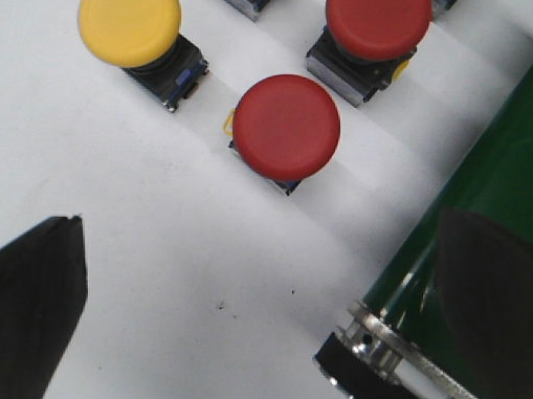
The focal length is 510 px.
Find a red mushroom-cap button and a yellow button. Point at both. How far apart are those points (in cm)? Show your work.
Red mushroom-cap button: at (378, 3), depth ≈ 18.7 cm
Yellow button: at (129, 8), depth ≈ 19.0 cm
Difference across the image ≈ 9.1 cm
Depth difference = 19.0 - 18.7 = 0.3 cm
Straight-line distance = sqrt(difference across the image^2 + depth difference^2) = sqrt(9.1^2 + 0.3^2) = 9.1 cm
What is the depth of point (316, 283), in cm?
24.2
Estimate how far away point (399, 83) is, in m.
0.26
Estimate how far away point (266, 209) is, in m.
0.25
